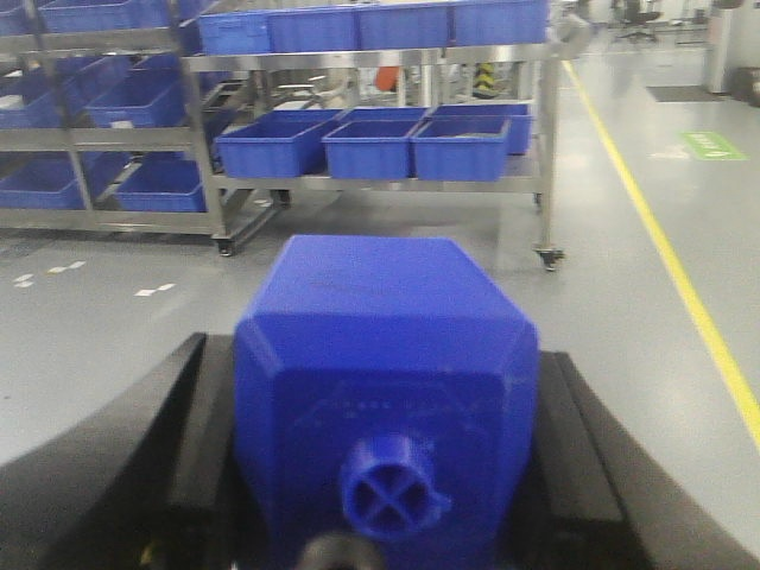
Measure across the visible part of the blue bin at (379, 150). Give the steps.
Physical size: about 33.3 cm
Edge pixels: (325, 150), (410, 150)
Size in pixels = 410 - 325 = 85 px
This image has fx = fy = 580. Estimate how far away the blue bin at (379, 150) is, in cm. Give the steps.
Depth = focal length * physical size / size in pixels = 580 * 33.3 / 85 = 227.2 cm
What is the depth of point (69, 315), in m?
2.293
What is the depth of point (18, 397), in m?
1.841
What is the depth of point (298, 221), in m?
2.990
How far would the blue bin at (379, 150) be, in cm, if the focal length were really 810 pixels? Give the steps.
Depth = focal length * physical size / size in pixels = 810 * 33.3 / 85 = 317.3 cm
